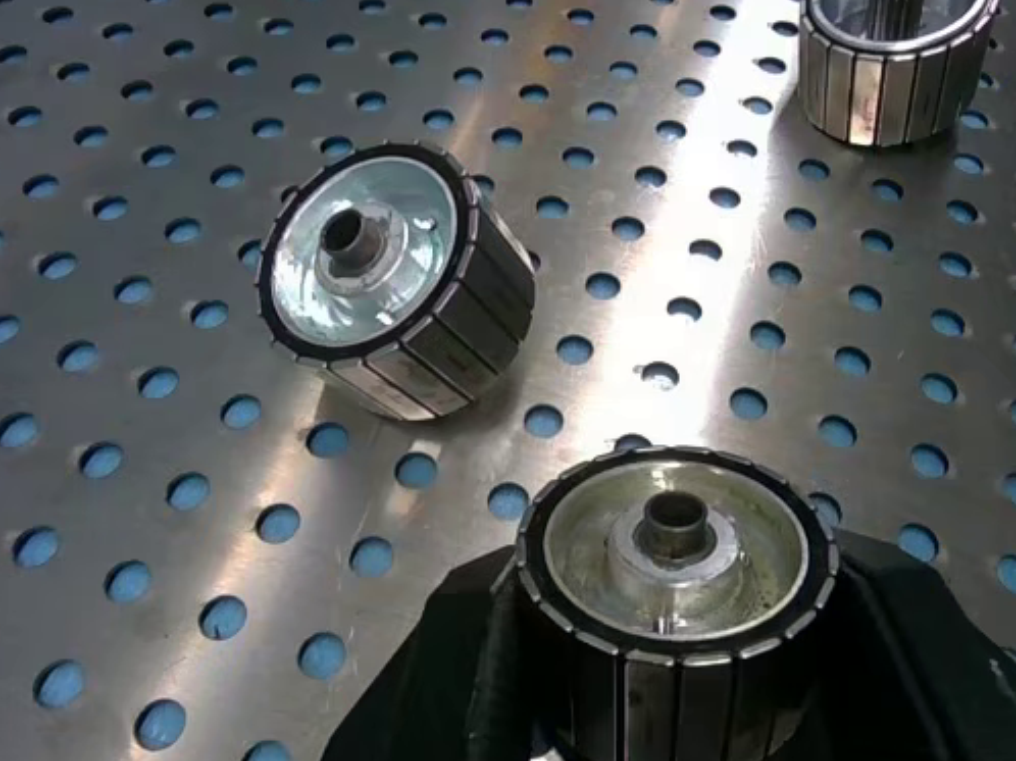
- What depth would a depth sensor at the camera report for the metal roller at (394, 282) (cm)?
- 11.1 cm.
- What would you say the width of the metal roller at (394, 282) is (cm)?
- 4.1 cm.
